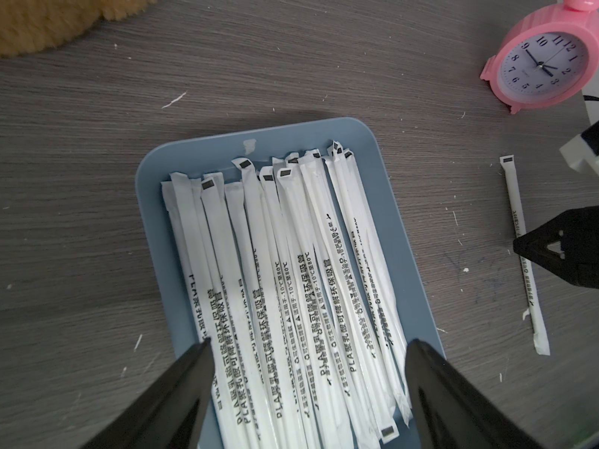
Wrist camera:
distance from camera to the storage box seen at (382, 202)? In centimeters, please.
Around 23.1 cm
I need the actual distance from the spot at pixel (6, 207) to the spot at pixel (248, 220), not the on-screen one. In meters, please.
Around 0.153 m
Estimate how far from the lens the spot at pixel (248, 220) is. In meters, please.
Around 0.208 m
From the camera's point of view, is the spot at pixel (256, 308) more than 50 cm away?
No
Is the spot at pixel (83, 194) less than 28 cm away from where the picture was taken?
Yes
